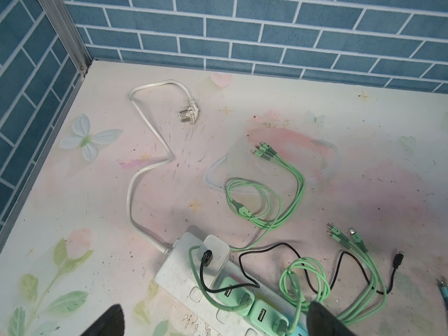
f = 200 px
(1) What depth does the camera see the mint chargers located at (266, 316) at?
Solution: I'd say 22.5 cm.
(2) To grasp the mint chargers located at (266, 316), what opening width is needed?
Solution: 2.7 cm or so.
